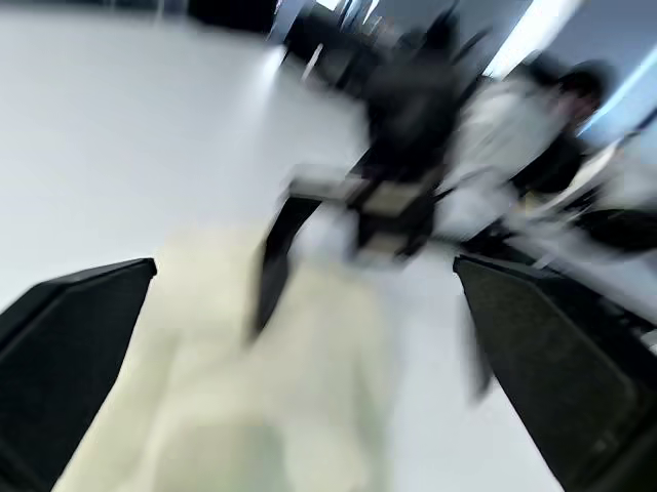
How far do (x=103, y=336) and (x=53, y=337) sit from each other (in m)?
0.02

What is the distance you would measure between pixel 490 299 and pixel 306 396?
0.477 ft

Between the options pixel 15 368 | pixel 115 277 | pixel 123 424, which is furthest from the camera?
pixel 123 424

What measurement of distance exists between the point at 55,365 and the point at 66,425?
1.4cm

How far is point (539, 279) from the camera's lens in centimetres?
6.6

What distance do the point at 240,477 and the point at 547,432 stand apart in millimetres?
138

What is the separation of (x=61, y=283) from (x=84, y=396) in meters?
0.03

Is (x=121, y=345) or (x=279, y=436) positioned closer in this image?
(x=121, y=345)

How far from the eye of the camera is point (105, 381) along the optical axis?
0.08 meters

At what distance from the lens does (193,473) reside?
0.459ft

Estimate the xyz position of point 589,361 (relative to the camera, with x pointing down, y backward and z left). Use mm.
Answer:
(16, -50, -42)

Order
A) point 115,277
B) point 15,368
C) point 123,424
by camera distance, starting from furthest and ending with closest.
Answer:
point 123,424
point 115,277
point 15,368

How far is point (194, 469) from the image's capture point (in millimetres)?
141

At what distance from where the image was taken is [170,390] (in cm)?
16.3

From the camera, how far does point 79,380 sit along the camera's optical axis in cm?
6.7

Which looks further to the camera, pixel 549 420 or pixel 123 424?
pixel 123 424

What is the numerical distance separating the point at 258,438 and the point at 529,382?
0.14 m

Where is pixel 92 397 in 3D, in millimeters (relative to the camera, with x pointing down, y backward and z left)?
(32, -72, 54)

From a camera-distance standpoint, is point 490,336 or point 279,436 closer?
point 490,336

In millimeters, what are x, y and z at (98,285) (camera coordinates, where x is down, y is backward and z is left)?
(6, -73, 54)

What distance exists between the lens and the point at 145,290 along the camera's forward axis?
96mm

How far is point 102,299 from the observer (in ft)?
0.24

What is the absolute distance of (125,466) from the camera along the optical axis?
132mm
